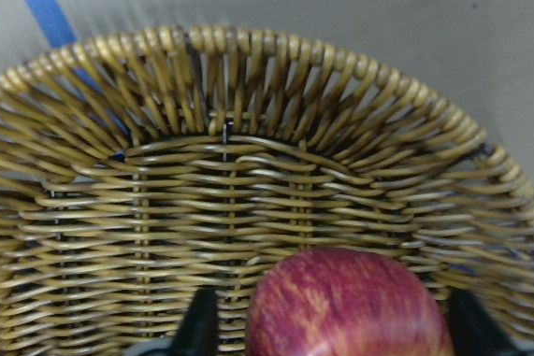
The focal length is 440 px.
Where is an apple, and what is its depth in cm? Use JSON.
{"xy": [340, 318], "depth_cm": 12.1}
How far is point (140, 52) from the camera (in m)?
0.12
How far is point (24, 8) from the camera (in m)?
0.15
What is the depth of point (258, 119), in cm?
15.7
